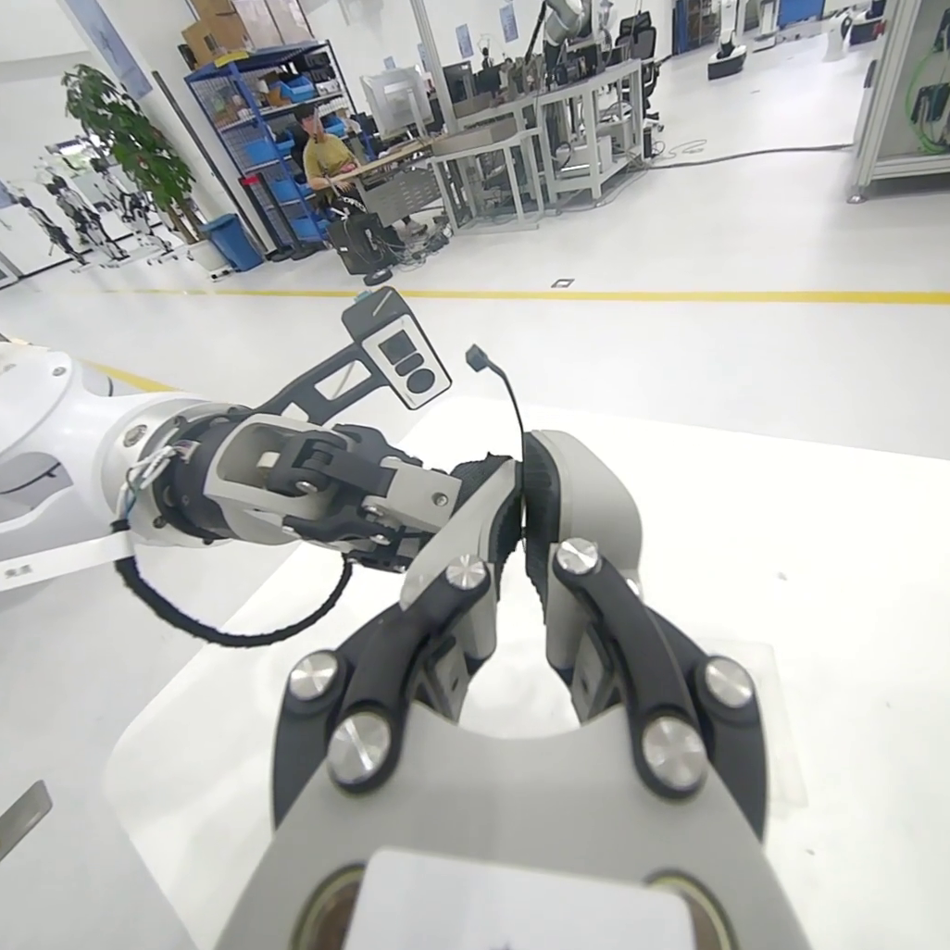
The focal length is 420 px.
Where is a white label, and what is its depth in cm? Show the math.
Pixel: (425, 915)
Edge pixels: (354, 913), (688, 913)
Size in pixels = 688 - 354 = 334 px
Real size ~ 3.6 cm
Distance from the camera = focal length * real size / size in pixels = 420 * 3.6 / 334 = 4.5 cm
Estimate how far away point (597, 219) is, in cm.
321.5
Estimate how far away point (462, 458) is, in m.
0.582
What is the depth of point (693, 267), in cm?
231.3
